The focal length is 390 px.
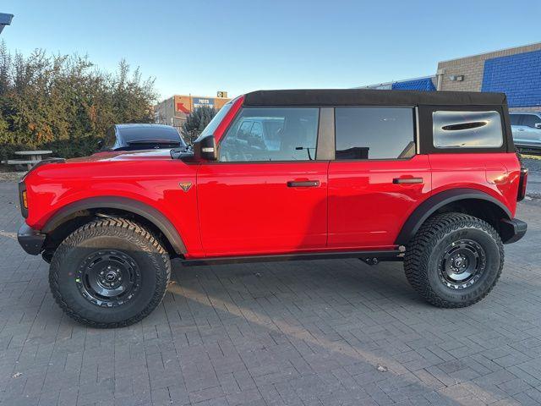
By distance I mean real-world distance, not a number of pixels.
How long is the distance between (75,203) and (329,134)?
213 cm

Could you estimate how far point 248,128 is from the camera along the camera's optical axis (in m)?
3.38

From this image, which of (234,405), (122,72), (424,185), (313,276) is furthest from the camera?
(122,72)

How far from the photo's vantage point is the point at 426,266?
345cm

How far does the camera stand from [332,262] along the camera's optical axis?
4781 mm

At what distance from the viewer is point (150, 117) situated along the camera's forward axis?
577 inches

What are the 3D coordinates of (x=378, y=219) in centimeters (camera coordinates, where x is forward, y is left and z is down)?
(346, -95, 14)

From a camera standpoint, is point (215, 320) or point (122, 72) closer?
point (215, 320)

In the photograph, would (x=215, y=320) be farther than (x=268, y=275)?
No

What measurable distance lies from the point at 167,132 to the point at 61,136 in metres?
6.17

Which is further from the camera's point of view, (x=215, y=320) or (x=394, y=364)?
(x=215, y=320)

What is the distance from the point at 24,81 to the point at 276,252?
11.6 metres

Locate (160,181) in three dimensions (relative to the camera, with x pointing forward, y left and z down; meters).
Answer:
(3.15, 0.88, -0.17)

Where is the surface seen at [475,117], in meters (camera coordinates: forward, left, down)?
(3.55, -1.85, -0.77)

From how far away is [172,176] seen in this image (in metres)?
3.16

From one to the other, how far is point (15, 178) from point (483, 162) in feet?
38.3

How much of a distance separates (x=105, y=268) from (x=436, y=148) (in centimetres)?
301

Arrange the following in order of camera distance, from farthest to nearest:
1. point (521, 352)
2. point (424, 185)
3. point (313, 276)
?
point (313, 276) → point (424, 185) → point (521, 352)

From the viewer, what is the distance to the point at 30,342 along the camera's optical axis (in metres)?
2.99

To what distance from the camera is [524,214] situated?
7.38 m

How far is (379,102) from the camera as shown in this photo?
136 inches

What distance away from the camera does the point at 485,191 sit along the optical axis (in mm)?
3506

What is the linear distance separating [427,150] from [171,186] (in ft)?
7.30
